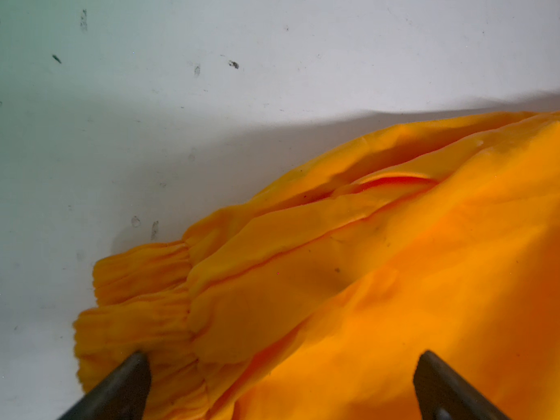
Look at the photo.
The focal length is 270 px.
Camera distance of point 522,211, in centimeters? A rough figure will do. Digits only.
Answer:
21
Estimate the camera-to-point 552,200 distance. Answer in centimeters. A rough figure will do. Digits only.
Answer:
22
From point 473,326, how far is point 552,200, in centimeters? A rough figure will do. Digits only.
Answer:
12
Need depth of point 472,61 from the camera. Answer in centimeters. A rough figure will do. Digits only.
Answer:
25
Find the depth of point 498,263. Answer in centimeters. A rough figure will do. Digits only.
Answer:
20
